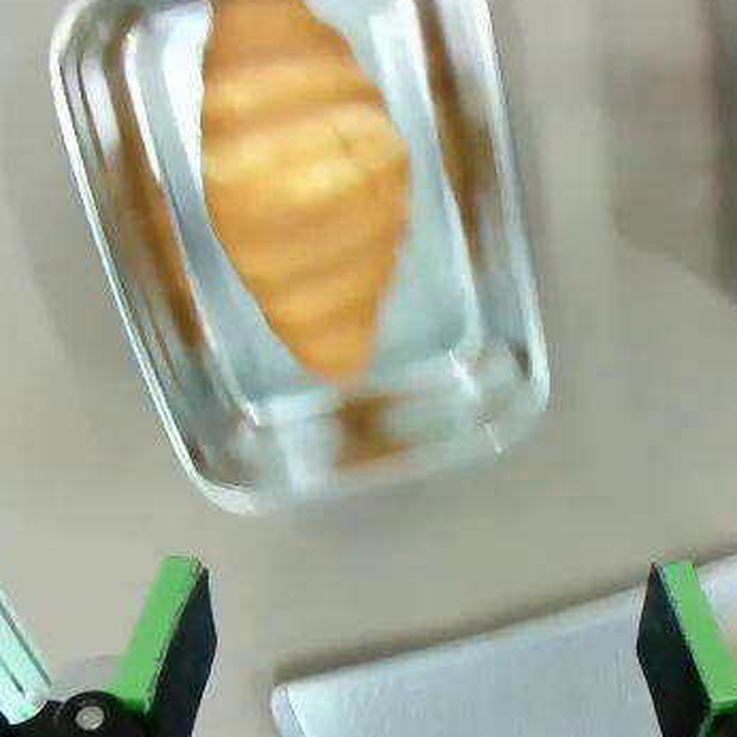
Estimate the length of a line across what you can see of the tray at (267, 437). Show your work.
True size ≈ 12.9 cm
Edges: (102, 255), (513, 160)
Size in pixels = √((513 - 102)² + (255 - 160)²) = 422 px
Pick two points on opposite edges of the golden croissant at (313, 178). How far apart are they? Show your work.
True size ≈ 6.6 cm
Edges: (203, 178), (407, 178)
Size in pixels = 407 - 203 = 204 px
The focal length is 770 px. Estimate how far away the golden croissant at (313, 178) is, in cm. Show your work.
Distance = focal length · true size / size in pixels = 770 · 6.6 / 204 = 24.9 cm
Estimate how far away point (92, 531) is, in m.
0.32
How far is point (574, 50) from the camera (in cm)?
27.3
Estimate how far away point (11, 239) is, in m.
0.27
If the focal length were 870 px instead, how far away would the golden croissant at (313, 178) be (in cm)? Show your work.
Distance = focal length · true size / size in pixels = 870 · 6.6 / 204 = 28.1 cm
